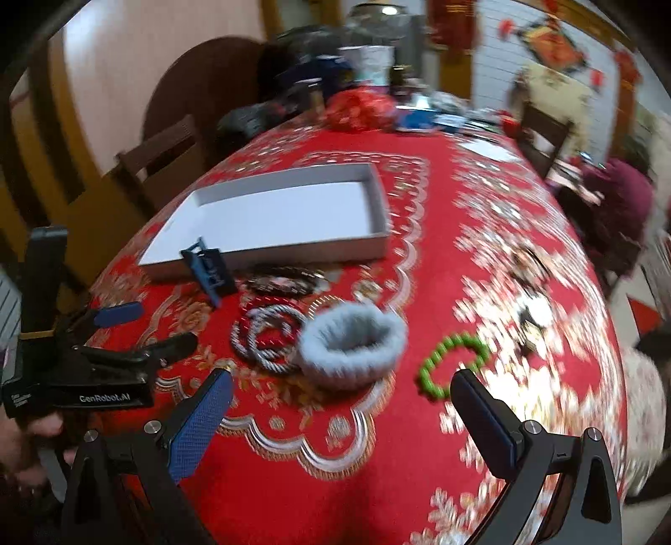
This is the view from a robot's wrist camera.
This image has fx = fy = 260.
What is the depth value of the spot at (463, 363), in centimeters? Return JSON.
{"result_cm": 19.5}

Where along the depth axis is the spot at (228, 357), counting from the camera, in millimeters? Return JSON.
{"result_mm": 222}

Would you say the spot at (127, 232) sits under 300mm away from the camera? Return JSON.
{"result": false}

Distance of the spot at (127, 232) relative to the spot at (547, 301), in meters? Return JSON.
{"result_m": 1.116}

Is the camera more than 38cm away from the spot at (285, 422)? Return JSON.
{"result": false}

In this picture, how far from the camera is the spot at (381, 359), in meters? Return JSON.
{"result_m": 0.164}

